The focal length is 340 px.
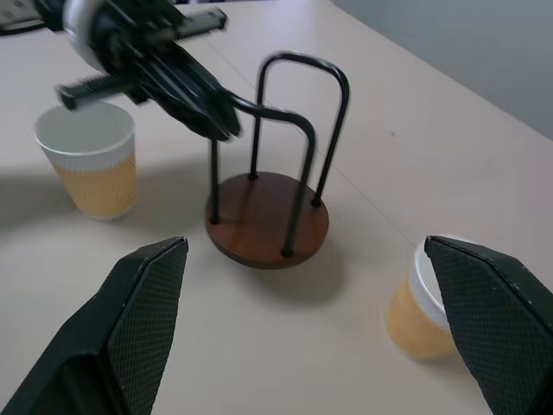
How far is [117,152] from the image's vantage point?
10.05 inches

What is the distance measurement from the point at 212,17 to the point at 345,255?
8.58 inches

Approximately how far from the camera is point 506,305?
0.226ft

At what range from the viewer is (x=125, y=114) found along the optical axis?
0.938ft

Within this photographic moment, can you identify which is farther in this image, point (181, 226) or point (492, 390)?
point (181, 226)

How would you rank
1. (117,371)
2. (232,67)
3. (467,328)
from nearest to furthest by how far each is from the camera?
(117,371)
(467,328)
(232,67)

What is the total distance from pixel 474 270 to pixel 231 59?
1.738ft

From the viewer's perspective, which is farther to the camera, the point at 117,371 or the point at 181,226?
the point at 181,226

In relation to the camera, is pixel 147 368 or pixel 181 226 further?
pixel 181 226

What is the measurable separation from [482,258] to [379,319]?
217mm

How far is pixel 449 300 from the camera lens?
9.1 centimetres

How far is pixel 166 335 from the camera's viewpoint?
82 millimetres

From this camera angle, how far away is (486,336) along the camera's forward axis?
2.95 inches

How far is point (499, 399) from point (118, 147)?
259 mm

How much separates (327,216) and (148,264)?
0.809 feet

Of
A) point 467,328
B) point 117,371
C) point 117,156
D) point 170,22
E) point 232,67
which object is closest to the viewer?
point 117,371

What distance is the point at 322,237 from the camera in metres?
0.292

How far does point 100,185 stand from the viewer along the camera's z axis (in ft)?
0.892

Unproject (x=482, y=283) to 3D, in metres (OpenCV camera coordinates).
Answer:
(0.048, 0.017, 0.076)

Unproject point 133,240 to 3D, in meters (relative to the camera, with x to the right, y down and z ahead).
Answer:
(-0.119, 0.028, 0.292)

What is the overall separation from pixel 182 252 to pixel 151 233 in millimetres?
214

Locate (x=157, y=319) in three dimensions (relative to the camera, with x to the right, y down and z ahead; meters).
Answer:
(-0.026, 0.025, 0.077)

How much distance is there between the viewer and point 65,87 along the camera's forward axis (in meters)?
0.199
